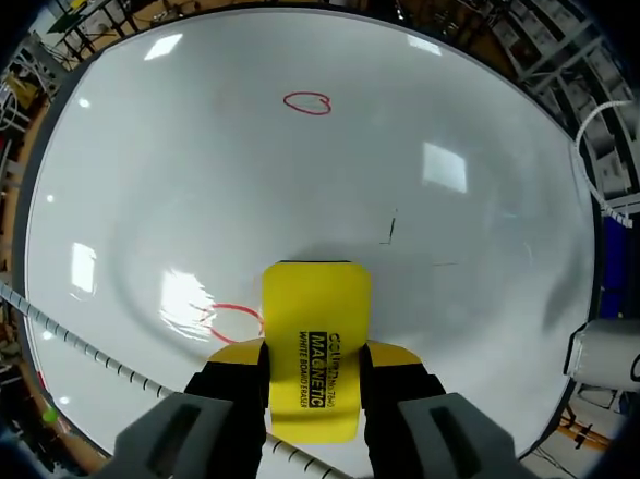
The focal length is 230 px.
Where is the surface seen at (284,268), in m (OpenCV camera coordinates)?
(-0.015, 0.012, 0.094)

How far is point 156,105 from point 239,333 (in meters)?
0.20

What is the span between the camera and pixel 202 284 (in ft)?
0.42

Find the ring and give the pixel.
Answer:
[308, 105]

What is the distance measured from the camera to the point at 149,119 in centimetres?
13.7

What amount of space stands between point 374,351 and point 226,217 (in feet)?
0.37

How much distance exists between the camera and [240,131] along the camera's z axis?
140 millimetres

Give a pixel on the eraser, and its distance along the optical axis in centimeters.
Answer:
[317, 346], 9.0 centimeters

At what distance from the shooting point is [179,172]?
0.14 m

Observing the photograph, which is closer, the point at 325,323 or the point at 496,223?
the point at 325,323

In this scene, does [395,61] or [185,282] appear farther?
[395,61]

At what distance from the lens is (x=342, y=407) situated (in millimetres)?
87

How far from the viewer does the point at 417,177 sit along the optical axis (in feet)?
0.48

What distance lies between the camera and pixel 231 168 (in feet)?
0.45

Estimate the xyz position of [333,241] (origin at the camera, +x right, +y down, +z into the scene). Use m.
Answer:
(0.008, 0.001, 0.138)

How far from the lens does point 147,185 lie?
13.2cm

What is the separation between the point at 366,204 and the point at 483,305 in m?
0.12

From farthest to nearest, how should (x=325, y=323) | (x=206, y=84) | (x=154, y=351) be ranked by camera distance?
(x=206, y=84), (x=154, y=351), (x=325, y=323)

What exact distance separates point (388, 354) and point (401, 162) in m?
0.12
